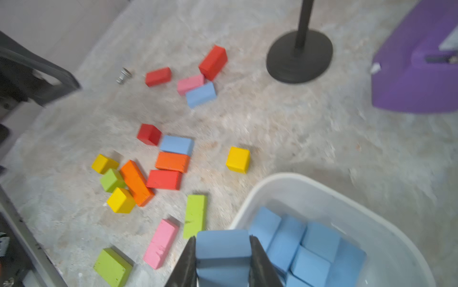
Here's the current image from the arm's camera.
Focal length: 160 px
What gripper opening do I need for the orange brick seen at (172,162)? 3.0cm.
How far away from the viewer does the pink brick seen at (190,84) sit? 35.5cm.
